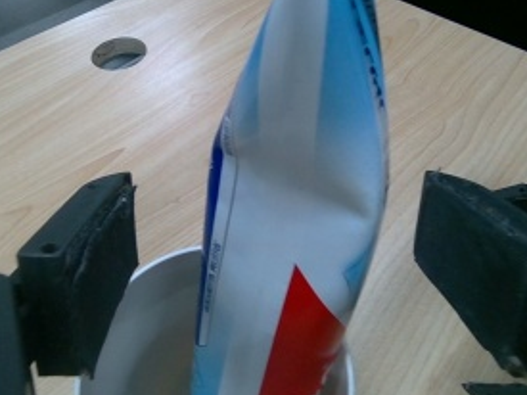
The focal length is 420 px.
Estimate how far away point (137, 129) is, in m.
0.313
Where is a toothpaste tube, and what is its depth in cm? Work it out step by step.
Location: (297, 169)
Opposite edges: (211, 168), (385, 183)
Span in pixels = sqrt((385 - 211)^2 + (183 - 168)^2) = 175 px
True span ≈ 3.8 cm
Depth = focal length * true span / span in pixels = 420 * 3.8 / 175 = 9.1 cm
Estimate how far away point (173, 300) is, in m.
0.148
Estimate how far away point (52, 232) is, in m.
0.073
